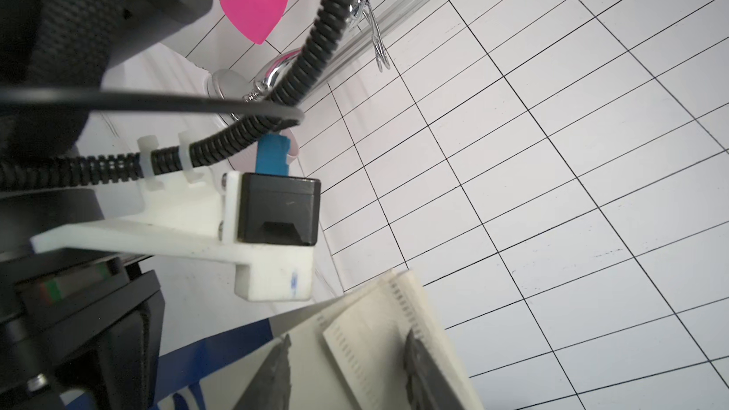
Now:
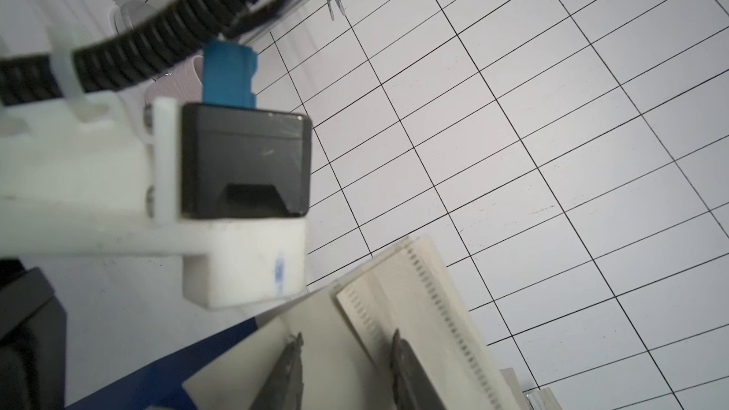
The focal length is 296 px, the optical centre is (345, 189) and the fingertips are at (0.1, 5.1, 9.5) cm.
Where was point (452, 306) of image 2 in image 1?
[434, 341]
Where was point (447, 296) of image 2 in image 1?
[429, 332]
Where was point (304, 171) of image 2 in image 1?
[314, 215]
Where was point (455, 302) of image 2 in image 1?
[438, 337]
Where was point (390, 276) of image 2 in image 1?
[373, 308]
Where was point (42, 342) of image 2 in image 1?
[152, 314]
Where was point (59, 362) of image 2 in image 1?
[158, 329]
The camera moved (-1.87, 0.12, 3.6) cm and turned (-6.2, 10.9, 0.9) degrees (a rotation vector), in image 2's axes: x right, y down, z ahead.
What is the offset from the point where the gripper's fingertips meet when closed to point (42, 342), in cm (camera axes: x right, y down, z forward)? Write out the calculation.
In image 1: (152, 314)
Lens distortion: small
With the camera's turn undone = (152, 314) rotated by (6.2, -10.9, -0.9) degrees = (73, 298)
Disparity in y = 298 - 342 = -44 px
Pixels from centre = 298 - 189 = 109 px
Depth = (focal length × move down - pixels from centre × move ahead) / disparity = (296 × 0.12 - 109 × 3.6) / (-44) = (35.52 - 392.4) / (-44) = -356.88 / (-44) = 8.1 cm
Right of the camera ≈ -8.3 cm
Down from the camera ≈ 3.9 cm
From the fingertips = (right, down, depth) - fingertips = (-8.3, 3.9, 8.1) - (0.1, 5.1, 9.5) = (-8.4, -1.2, -1.4) cm
Between the fingers? no
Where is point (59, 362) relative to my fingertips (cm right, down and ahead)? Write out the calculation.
In image 1: (158, 329)
Lens distortion: small
With the camera's turn undone = (158, 329) rotated by (6.2, -10.9, -0.9) degrees = (82, 313)
Disparity in y = 313 - 362 = -49 px
Pixels from centre = 313 - 189 = 124 px
Depth = (focal length × move down - pixels from centre × move ahead) / disparity = (296 × 0.12 - 124 × 3.6) / (-49) = (35.52 - 446.4) / (-49) = -410.88 / (-49) = 8.4 cm
Right of the camera ≈ -8.1 cm
Down from the camera ≈ 4.6 cm
From the fingertips = (right, down, depth) - fingertips = (-8.1, 4.6, 8.4) - (0.1, 5.1, 9.5) = (-8.2, -0.5, -1.1) cm
Between the fingers? no
